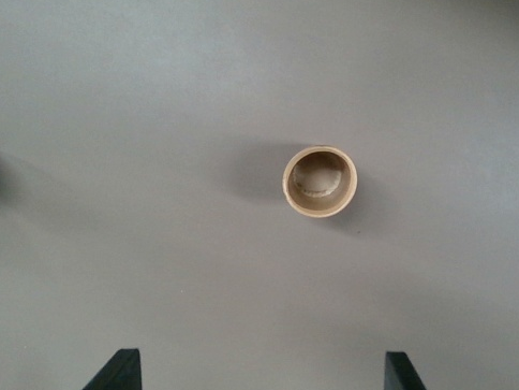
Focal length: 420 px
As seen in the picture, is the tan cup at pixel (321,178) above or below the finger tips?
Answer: above
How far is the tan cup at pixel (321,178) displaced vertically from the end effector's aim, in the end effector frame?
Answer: 5.5cm up
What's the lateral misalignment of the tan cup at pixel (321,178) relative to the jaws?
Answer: 5.2cm to the right
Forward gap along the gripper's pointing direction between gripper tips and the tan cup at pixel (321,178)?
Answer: 42.0cm
